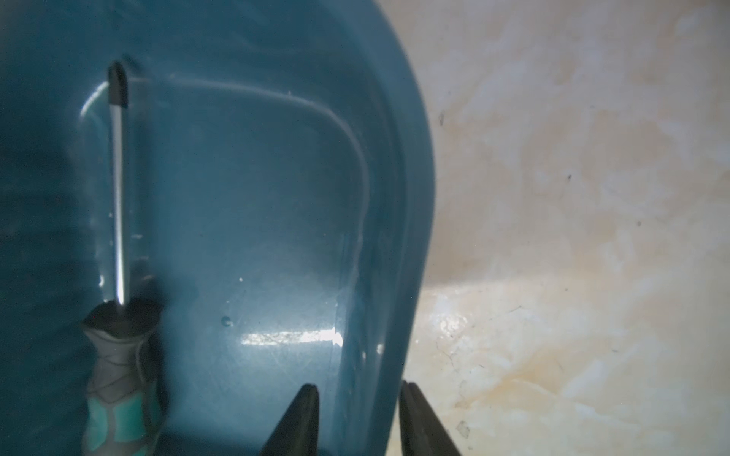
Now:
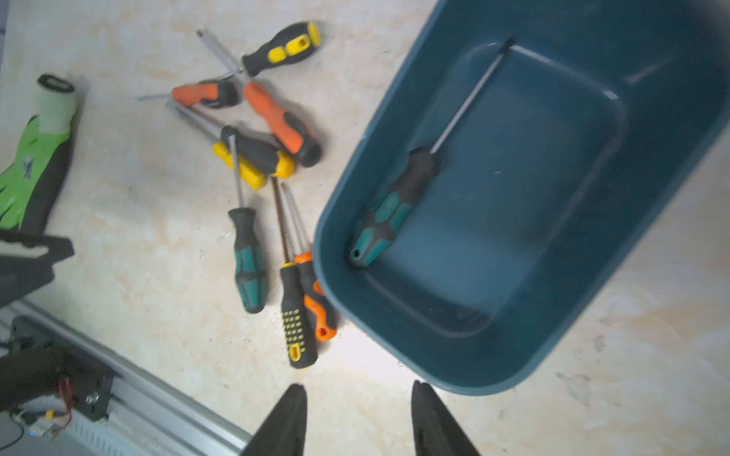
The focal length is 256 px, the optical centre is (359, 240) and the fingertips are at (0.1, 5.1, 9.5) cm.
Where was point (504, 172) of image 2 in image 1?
[258, 274]
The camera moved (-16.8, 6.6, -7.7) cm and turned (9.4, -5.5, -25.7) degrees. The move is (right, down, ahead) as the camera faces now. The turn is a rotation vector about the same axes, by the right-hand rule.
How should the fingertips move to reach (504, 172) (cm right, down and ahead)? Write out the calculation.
Same point in image 1: (258, 274)
Lens distortion: small
Corrected for the turn = (258, 274) rotated by (-9.4, 5.5, 25.7) degrees = (269, 273)
Shift in x = 269 − 504 = -235 px
Pixels from centre = 269 − 359 = -90 px
Depth = (focal length × move right − pixels from centre × move ahead) / shift = (256 × (-16.8) − (-90) × (-7.7)) / (-235) = (-4300.8 − 693) / (-235) = -4993.8 / (-235) = 21.3 cm
Right of the camera ≈ 12.1 cm
Down from the camera ≈ -5.3 cm
Offset = (right, down, depth) − fingertips = (12.1, -5.3, 21.3) − (0.1, 5.1, 9.5) = (12.0, -10.4, 11.8) cm
Between the fingers? no
